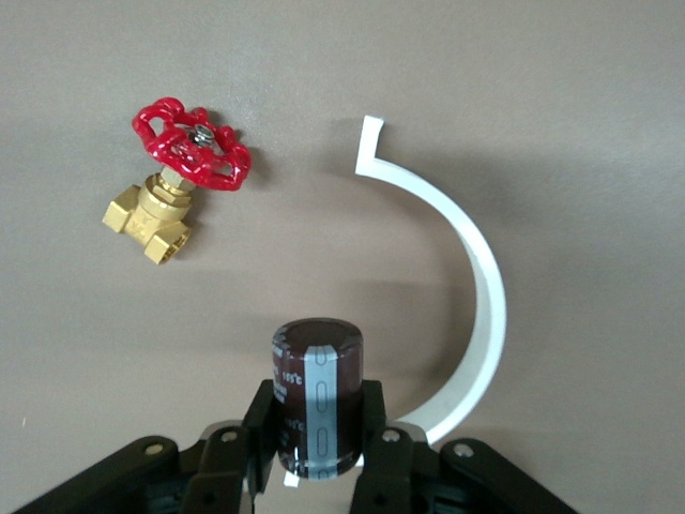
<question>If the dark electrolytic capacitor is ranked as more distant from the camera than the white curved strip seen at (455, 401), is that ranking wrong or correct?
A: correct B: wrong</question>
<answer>B</answer>
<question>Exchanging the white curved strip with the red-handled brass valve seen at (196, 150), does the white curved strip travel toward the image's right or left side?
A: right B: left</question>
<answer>B</answer>
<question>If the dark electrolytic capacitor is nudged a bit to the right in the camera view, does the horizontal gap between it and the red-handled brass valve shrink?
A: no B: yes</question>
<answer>A</answer>
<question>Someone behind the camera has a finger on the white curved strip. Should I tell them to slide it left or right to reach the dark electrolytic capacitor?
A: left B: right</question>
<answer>A</answer>
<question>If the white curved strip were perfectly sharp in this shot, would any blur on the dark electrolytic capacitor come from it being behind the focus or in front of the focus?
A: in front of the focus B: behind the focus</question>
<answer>A</answer>
